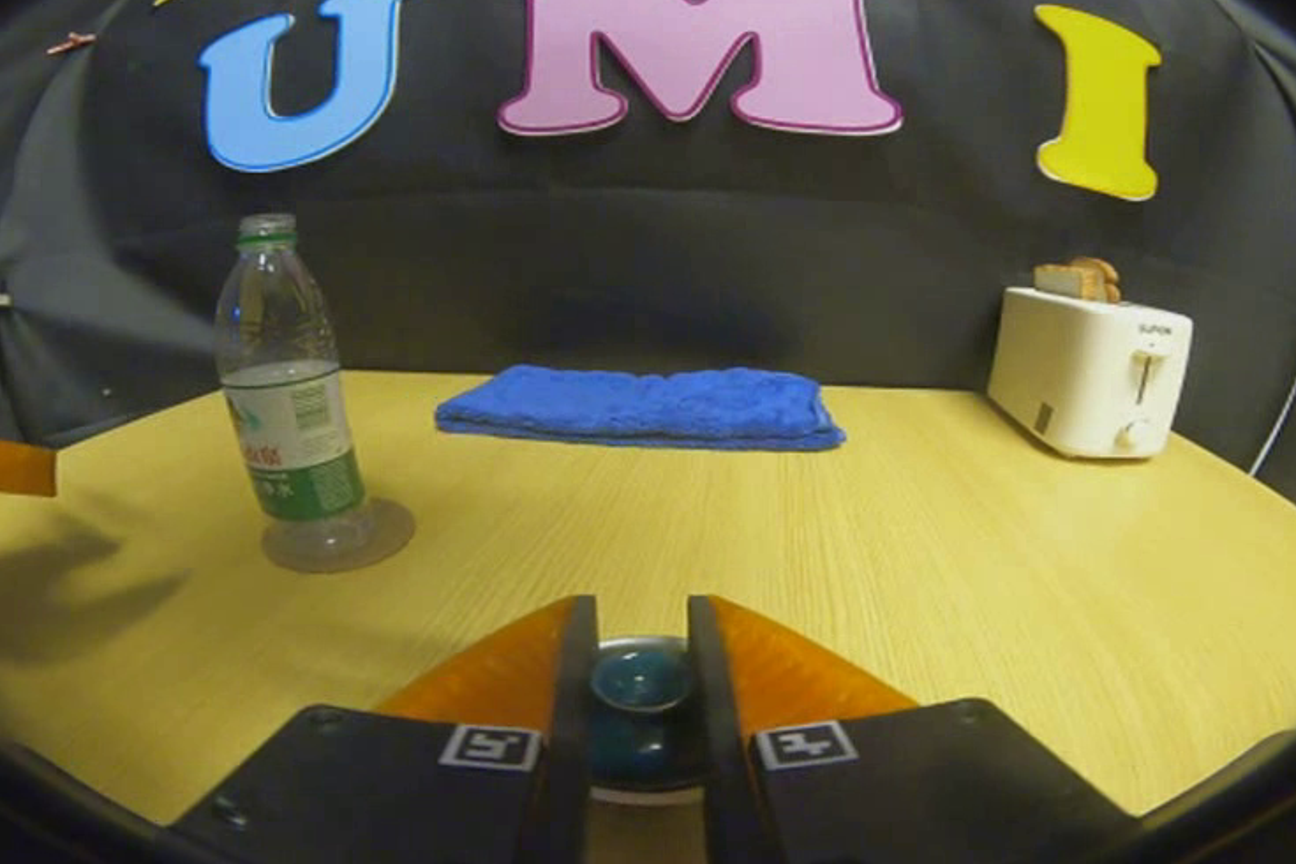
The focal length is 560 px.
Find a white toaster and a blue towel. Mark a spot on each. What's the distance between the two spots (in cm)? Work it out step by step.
White toaster: at (1085, 381), depth ≈ 36.9 cm
Blue towel: at (741, 408), depth ≈ 51.6 cm
Gap in the image plane ≈ 28.6 cm
Depth gap = 51.6 - 36.9 = 14.7 cm
Straight-line distance = √(gap in the image plane² + depth gap²) = √(28.6² + 14.7²) = 32.2 cm
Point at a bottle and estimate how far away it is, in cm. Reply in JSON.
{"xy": [332, 531], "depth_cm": 28.8}
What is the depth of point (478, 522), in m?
0.350
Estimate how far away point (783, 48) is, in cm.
44.4
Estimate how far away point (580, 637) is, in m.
0.117
